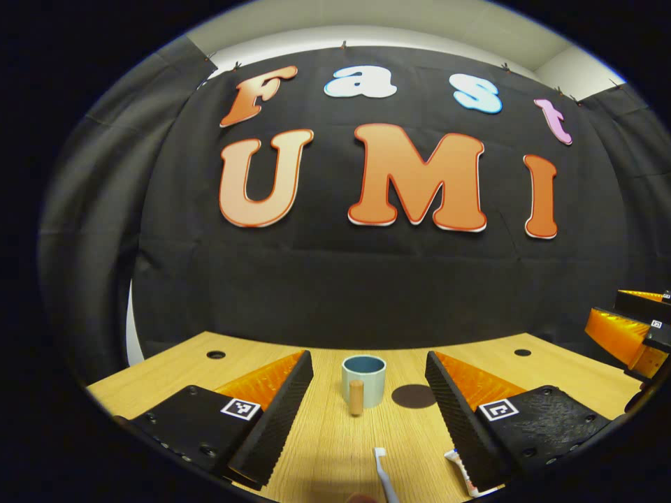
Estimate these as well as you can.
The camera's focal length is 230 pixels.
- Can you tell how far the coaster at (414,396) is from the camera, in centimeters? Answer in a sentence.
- In this image, the depth of the coaster at (414,396) is roughly 34.3 cm.
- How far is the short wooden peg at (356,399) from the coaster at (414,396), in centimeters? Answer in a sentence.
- The Euclidean distance from the short wooden peg at (356,399) to the coaster at (414,396) measures 15.2 cm.
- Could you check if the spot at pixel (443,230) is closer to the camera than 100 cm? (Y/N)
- Y
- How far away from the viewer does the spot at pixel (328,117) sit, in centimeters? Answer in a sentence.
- The distance from the camera to the spot at pixel (328,117) is 55.0 cm.
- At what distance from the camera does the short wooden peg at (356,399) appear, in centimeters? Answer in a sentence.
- The short wooden peg at (356,399) is at a depth of 28.4 cm.
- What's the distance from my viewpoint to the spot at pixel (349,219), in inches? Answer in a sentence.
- In this image, the depth of the spot at pixel (349,219) is roughly 22.4 in.
